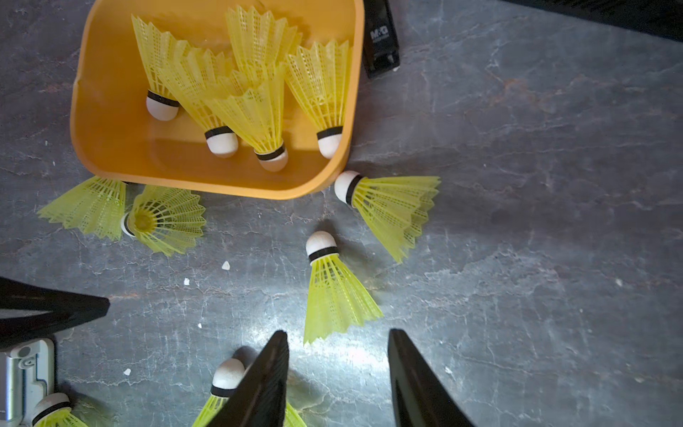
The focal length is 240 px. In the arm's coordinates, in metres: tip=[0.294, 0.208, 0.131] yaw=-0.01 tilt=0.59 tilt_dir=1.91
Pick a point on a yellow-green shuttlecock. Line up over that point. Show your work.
Yellow-green shuttlecock: pixel (89, 208)
Spot straight below the gripper: (363, 292)
Error right in the image ~ -0.262 m
Error up in the image ~ 0.060 m
Image right, in the arm's axes = (cos(yaw), sin(yaw)) = (cos(-0.01), sin(-0.01)) = (1.000, -0.010)
Image up, in the arm's axes = (-sin(yaw), cos(yaw)) = (0.010, 1.000)
Move = error right * image right + error up * image up = -0.262 * (1.000, -0.010) + 0.060 * (0.010, 1.000) = (-0.261, 0.063) m
Target = tip + move = (0.294, 0.208) + (-0.261, 0.063) = (0.033, 0.271) m
Length of the move = sqrt((-0.261)**2 + 0.063**2) = 0.268 m
Lined up before moving (within 0.02 m)? 0.268 >= 0.02, so no
